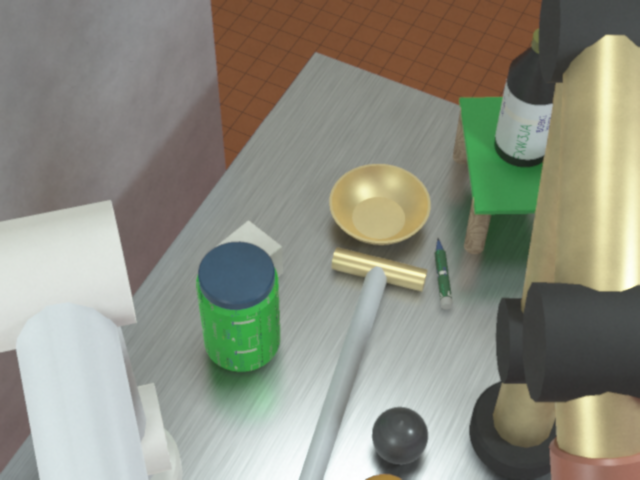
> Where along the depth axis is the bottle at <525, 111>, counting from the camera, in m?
1.23
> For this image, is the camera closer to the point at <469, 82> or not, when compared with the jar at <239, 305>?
no
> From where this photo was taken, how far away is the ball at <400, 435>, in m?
1.13
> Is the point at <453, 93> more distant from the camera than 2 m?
yes
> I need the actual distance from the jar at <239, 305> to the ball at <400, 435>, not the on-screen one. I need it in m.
0.21
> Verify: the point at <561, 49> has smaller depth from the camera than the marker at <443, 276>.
yes
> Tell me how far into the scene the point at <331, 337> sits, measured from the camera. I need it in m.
1.27
